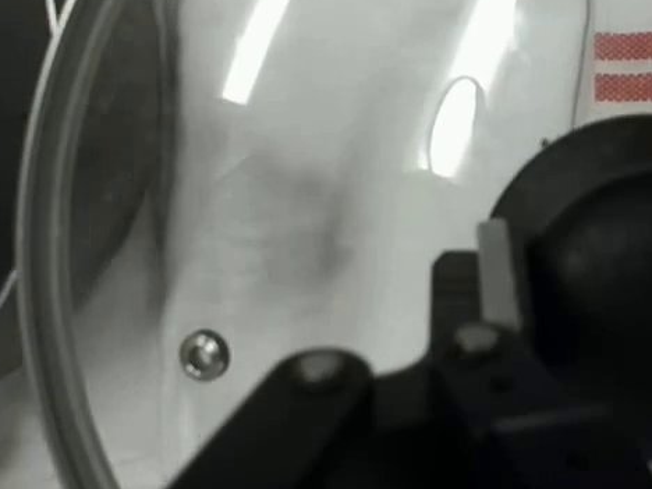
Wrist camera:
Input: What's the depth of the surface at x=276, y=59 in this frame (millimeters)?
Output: approx. 378 mm
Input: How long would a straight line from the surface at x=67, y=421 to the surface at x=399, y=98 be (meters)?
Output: approx. 0.187 m
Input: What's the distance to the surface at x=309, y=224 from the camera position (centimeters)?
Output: approx. 38.3 cm
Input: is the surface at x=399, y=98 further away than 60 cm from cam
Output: no
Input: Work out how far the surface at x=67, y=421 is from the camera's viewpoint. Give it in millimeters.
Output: approx. 225 mm
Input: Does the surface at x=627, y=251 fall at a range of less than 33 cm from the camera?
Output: yes
